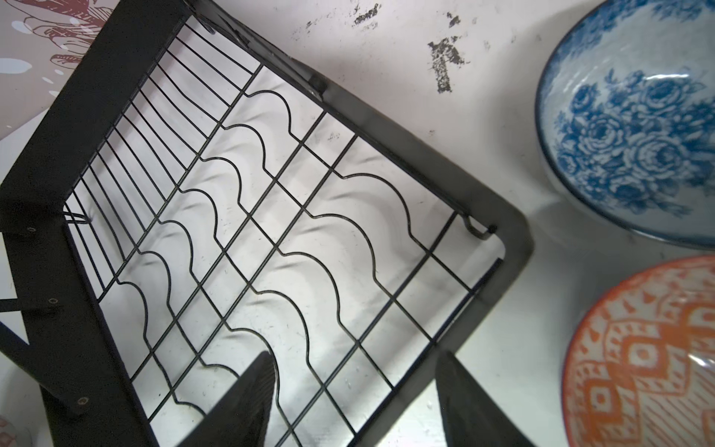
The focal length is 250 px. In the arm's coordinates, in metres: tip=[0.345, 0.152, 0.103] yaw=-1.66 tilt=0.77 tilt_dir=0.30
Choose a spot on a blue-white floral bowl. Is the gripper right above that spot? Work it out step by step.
Blue-white floral bowl: pixel (626, 94)
Spot straight below the gripper: (396, 325)
Gap right in the image ≈ 0.143 m
Gap up in the image ≈ 0.127 m
Image right, in the arm's axes = (cos(yaw), sin(yaw)) = (cos(-1.66), sin(-1.66)) = (-0.089, -0.996)
Image up, in the arm's axes = (-sin(yaw), cos(yaw)) = (0.996, -0.089)
Move = gap right · image right + gap up · image up = 0.143 · (-0.089, -0.996) + 0.127 · (0.996, -0.089) = (0.114, -0.154) m
Goal = tip + move = (0.345, 0.152) + (0.114, -0.154) = (0.459, -0.002) m
Length of the move = √(0.114² + (-0.154)²) = 0.192 m
Lined up (within 0.02 m)? 0.192 ≥ 0.02, so no
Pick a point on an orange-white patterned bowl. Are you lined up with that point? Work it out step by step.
Orange-white patterned bowl: pixel (639, 371)
Spot straight below the gripper: (396, 325)
Gap right in the image ≈ 0.126 m
Gap up in the image ≈ -0.015 m
Image right, in the arm's axes = (cos(yaw), sin(yaw)) = (cos(-1.66), sin(-1.66)) = (-0.089, -0.996)
Image up, in the arm's axes = (-sin(yaw), cos(yaw)) = (0.996, -0.089)
Move = gap right · image right + gap up · image up = 0.126 · (-0.089, -0.996) + (-0.015) · (0.996, -0.089) = (-0.026, -0.124) m
Goal = tip + move = (0.345, 0.152) + (-0.026, -0.124) = (0.319, 0.028) m
Length of the move = √((-0.026)² + (-0.124)²) = 0.127 m
Lined up (within 0.02 m)? 0.127 ≥ 0.02, so no
